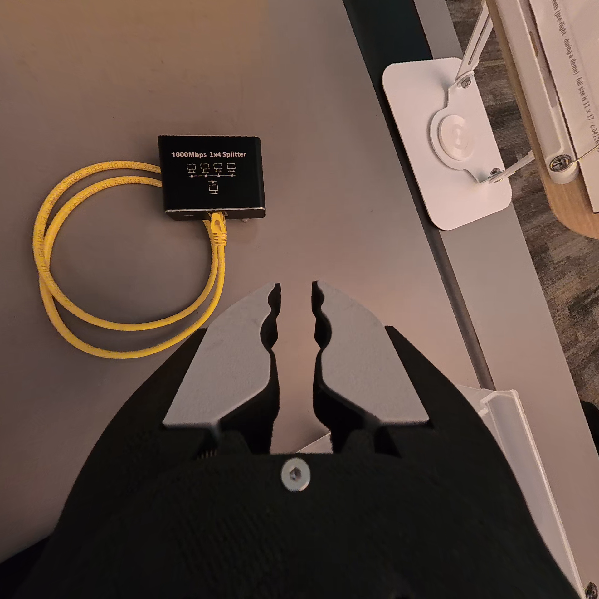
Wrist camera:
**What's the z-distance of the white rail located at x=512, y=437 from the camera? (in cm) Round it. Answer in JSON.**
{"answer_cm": 23}

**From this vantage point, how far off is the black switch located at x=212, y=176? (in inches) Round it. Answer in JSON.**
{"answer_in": 8}

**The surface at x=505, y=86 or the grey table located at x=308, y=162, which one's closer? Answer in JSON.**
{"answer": "grey table located at x=308, y=162"}

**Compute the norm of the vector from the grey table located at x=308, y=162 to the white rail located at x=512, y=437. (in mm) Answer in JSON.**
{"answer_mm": 339}

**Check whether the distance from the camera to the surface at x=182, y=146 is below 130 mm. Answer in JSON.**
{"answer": false}

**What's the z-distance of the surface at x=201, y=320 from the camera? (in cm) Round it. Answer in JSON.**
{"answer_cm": 22}

